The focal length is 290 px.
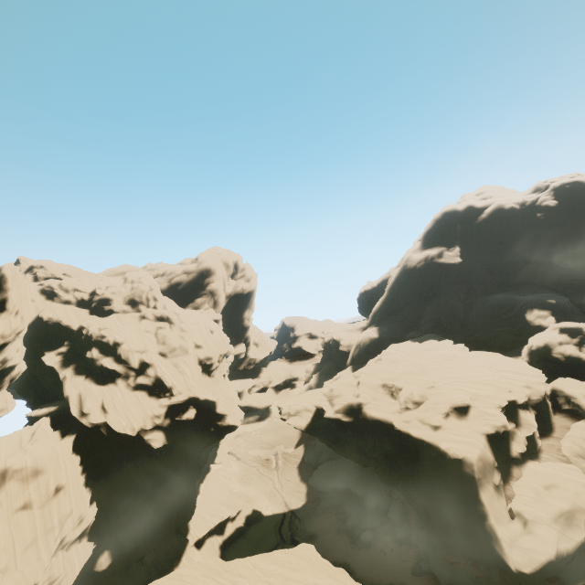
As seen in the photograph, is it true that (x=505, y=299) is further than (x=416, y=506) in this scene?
Yes

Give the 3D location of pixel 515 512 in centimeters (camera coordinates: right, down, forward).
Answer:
(2026, 1993, 2652)

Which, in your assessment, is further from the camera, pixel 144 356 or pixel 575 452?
pixel 144 356

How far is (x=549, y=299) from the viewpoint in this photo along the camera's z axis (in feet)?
163

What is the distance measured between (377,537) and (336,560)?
6103 millimetres

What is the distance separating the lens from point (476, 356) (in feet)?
145

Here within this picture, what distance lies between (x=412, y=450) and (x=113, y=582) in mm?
37762

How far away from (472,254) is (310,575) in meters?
65.1

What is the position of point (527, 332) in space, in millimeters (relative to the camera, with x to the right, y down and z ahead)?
(39757, 6716, 49406)

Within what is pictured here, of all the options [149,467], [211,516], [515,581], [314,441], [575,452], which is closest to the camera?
[515,581]

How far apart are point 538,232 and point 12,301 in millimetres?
87984

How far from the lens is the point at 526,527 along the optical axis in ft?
83.4

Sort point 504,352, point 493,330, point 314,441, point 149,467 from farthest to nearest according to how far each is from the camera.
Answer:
point 314,441 → point 493,330 → point 504,352 → point 149,467

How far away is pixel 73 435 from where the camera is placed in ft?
120

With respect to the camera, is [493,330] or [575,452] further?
[493,330]

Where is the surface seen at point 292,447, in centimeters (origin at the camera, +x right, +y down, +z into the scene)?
(10, 3423, 6462)

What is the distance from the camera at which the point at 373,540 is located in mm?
35844

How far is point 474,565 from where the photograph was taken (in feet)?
86.6

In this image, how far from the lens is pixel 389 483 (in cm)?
3797

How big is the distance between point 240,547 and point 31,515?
27.5 meters

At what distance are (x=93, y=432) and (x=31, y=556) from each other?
12436mm

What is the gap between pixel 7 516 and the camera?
2711 cm

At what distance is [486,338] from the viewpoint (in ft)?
175
